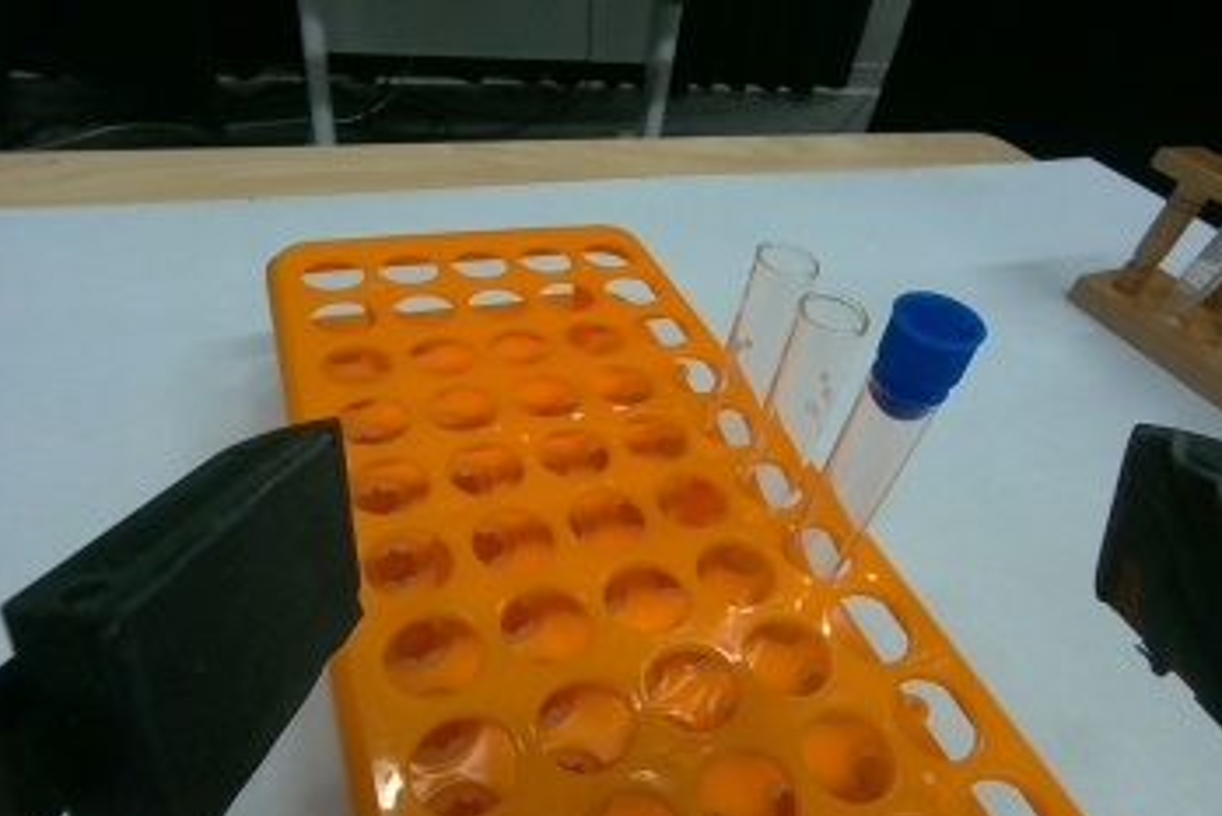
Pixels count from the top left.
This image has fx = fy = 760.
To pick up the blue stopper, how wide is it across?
1.5 centimeters

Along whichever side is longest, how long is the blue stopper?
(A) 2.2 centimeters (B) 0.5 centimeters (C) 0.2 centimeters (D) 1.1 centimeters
A

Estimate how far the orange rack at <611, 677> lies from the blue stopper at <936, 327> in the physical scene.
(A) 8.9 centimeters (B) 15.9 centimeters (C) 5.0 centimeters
A

